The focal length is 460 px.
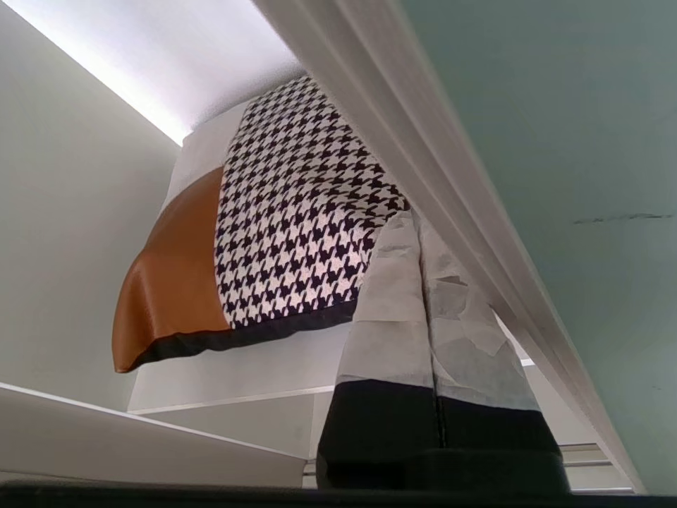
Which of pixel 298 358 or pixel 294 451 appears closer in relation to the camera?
pixel 298 358

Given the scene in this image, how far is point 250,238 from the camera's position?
0.495m

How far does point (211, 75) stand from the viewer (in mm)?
733

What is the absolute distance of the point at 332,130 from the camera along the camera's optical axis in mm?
518

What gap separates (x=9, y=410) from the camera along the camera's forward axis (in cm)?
57.7

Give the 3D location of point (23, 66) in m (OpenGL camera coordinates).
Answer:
(-0.435, 0.260, -0.660)

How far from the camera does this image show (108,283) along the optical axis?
70.0 centimetres

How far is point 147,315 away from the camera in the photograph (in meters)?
0.579

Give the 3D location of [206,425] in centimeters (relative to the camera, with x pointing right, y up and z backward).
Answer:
(-22.6, -29.7, -79.9)

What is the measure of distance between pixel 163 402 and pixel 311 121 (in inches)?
16.94

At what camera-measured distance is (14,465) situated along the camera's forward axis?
569 mm

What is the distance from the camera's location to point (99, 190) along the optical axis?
719 mm

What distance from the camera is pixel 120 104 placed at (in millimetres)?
780

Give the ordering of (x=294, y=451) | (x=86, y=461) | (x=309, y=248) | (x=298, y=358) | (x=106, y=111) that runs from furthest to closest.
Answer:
1. (x=294, y=451)
2. (x=106, y=111)
3. (x=86, y=461)
4. (x=298, y=358)
5. (x=309, y=248)

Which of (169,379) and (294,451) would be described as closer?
(169,379)

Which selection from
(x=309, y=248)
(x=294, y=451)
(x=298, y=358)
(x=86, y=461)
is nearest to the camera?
(x=309, y=248)

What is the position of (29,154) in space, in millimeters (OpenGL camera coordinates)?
(-416, 135, -642)

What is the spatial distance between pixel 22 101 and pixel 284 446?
755mm

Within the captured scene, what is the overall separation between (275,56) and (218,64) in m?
0.091

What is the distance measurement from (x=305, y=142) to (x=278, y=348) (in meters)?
0.251

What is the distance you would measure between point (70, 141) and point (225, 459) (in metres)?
0.590

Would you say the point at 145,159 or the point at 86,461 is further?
the point at 145,159

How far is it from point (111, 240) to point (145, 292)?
19.6 cm
